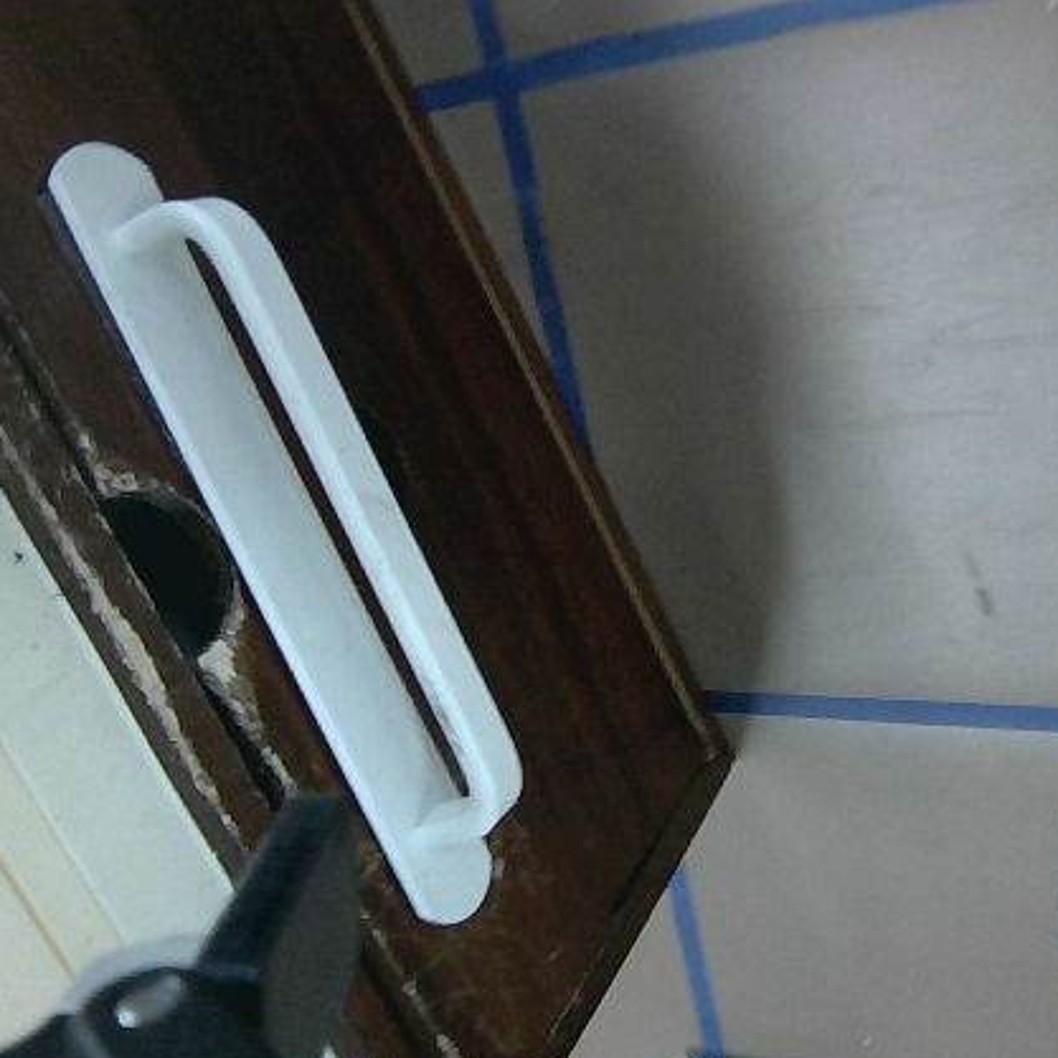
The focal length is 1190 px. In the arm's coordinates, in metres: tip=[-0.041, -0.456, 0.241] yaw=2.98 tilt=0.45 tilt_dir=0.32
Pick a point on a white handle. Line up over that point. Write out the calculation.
White handle: at (133, 234)
Where the gripper would land: (989, 351)
Error right in the image ≈ -0.165 m
Error up in the image ≈ 0.055 m
Image right, in the arm's axes = (cos(yaw), sin(yaw)) = (cos(2.98), sin(2.98)) = (-0.987, 0.161)
Image up, in the arm's axes = (-sin(yaw), cos(yaw)) = (-0.161, -0.987)
Move = error right · image right + error up · image up = -0.165 · (-0.987, 0.161) + 0.055 · (-0.161, -0.987) = (0.154, -0.081) m
Goal = tip + move = (-0.041, -0.456) + (0.154, -0.081) = (0.113, -0.537) m
Distance to move = √(0.154² + (-0.081)²) = 0.174 m
Lined up before the move (within 0.02 m)? 0.174 ≥ 0.02, so no
